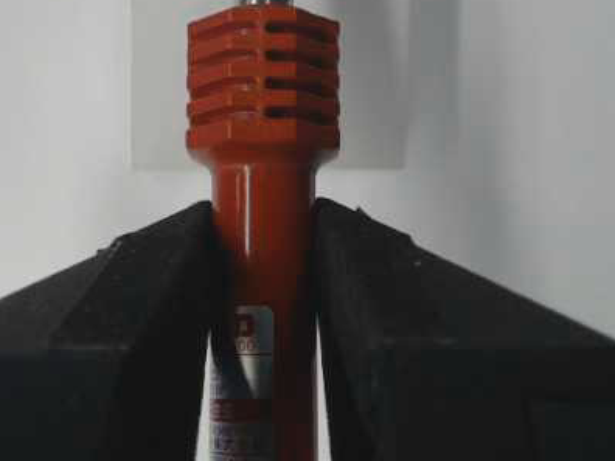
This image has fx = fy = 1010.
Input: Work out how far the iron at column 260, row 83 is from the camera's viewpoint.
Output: 14.4 centimetres
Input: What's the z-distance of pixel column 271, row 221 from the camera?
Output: 14.6 centimetres
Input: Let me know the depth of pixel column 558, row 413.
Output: 7.5 centimetres
